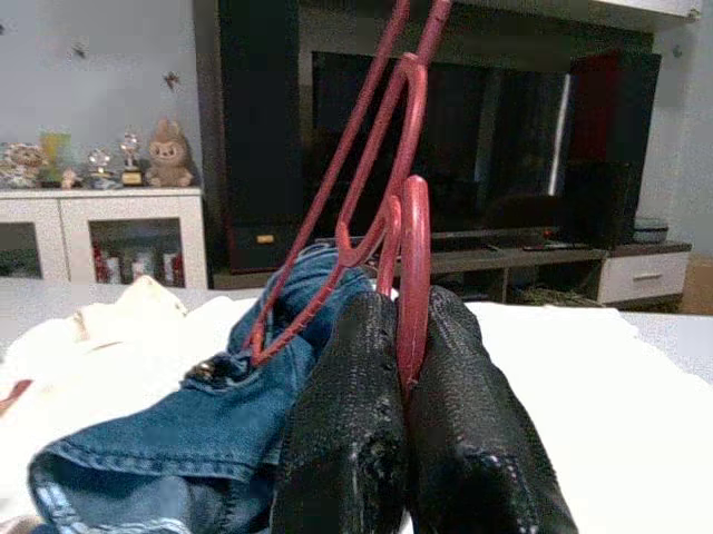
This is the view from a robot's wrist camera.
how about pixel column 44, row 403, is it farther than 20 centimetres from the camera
Yes

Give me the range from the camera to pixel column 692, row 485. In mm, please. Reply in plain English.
The camera is separated from pixel column 692, row 485 by 301 millimetres.

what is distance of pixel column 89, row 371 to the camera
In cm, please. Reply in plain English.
Seen from the camera, pixel column 89, row 371 lies at a depth of 41.9 centimetres.

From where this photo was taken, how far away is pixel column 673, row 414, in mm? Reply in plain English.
Pixel column 673, row 414 lies at roughly 391 millimetres from the camera.

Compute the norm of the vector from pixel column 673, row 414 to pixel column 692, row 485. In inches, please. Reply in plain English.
Pixel column 673, row 414 and pixel column 692, row 485 sit about 4.2 inches from each other.

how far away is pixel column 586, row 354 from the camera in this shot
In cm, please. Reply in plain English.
The z-distance from the camera to pixel column 586, row 354 is 52.6 centimetres.

